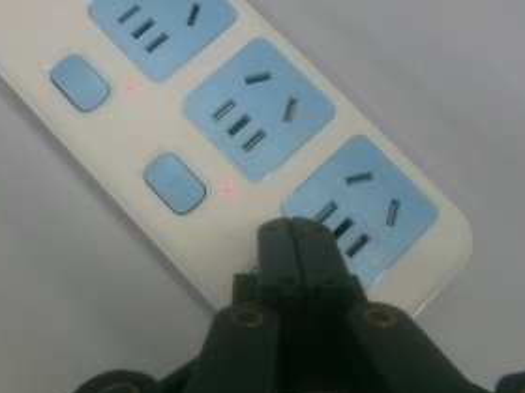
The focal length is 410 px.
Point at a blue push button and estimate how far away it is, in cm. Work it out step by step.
Location: (175, 184)
Opposite edges: (151, 160), (195, 204)
Size in the image = sqrt((195 - 151)^2 + (204 - 160)^2) = 62 px
True size: about 1.8 cm
Depth = focal length * true size / size in the image = 410 * 1.8 / 62 = 11.9 cm
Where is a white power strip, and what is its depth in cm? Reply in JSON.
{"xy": [139, 141], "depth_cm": 11.9}
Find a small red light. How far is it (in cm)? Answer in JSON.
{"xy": [227, 189], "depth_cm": 11.8}
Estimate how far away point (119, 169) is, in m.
0.118
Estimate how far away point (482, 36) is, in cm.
16.1
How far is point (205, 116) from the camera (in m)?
0.120
